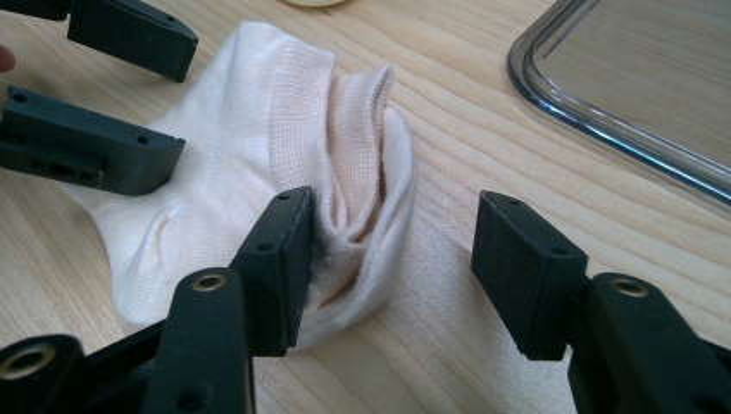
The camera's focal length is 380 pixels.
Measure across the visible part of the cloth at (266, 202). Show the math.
Real size ≈ 8.6 cm
Edge pixels: (134, 323), (387, 94)
Size in the image = √((387 − 134)² + (323 − 94)²) = 341 px
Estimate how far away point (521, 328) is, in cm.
7.3
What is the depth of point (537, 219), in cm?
7.7
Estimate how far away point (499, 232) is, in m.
0.082
